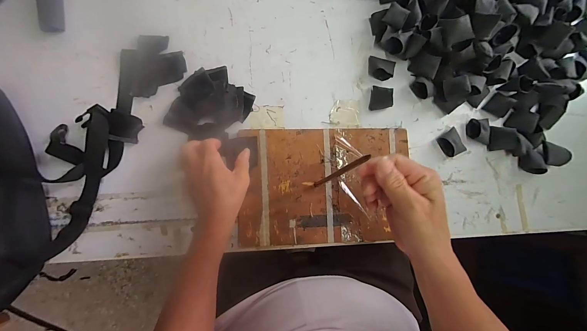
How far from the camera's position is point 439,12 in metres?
0.44

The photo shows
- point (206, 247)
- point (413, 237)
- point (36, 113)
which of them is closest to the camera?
point (413, 237)

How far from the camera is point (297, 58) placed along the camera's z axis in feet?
1.44

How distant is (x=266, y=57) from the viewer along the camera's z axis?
43.5 cm

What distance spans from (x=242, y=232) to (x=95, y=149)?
24.3 centimetres

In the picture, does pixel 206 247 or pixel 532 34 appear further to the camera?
pixel 532 34

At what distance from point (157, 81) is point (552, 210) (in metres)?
0.69

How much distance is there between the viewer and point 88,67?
1.331 feet

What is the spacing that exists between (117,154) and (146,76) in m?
0.13

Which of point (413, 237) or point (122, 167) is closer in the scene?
point (413, 237)

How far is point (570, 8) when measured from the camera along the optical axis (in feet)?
1.48

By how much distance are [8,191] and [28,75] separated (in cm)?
18.2

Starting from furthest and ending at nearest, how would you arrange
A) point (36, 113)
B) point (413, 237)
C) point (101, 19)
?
point (101, 19) > point (36, 113) > point (413, 237)

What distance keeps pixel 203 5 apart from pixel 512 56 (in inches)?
21.60

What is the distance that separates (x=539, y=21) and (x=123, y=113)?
70.6cm

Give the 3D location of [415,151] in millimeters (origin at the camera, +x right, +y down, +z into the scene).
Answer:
(206, -24, 433)

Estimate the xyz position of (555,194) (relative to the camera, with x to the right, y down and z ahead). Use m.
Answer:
(0.455, 0.050, 0.446)

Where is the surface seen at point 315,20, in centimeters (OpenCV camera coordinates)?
(3.9, -25.4, 45.0)

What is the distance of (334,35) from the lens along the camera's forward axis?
45.0cm

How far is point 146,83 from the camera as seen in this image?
15.98 inches

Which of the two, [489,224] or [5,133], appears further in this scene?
[489,224]

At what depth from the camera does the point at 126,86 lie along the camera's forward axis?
1.333 ft

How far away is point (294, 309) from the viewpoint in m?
0.36
